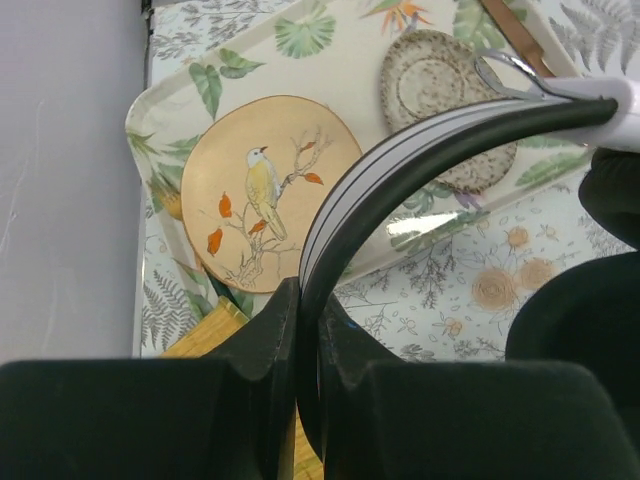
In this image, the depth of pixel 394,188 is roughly 10 cm.
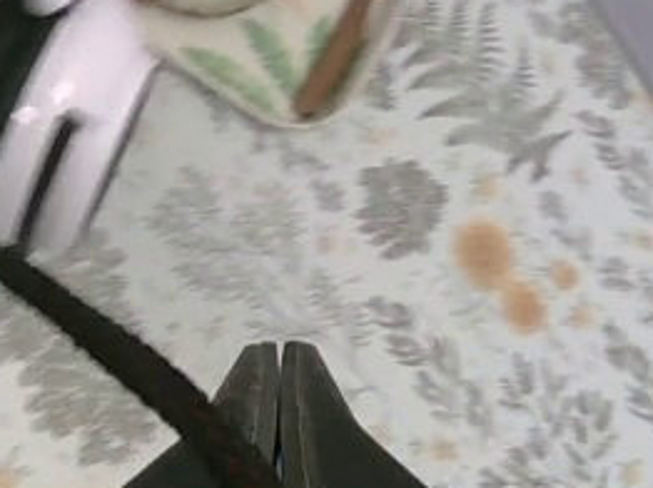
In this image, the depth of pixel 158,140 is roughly 52 cm.
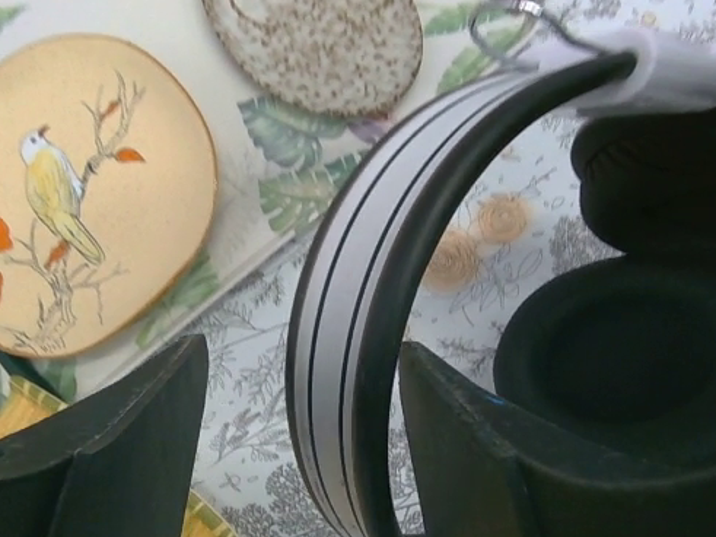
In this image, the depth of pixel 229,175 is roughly 36 cm.
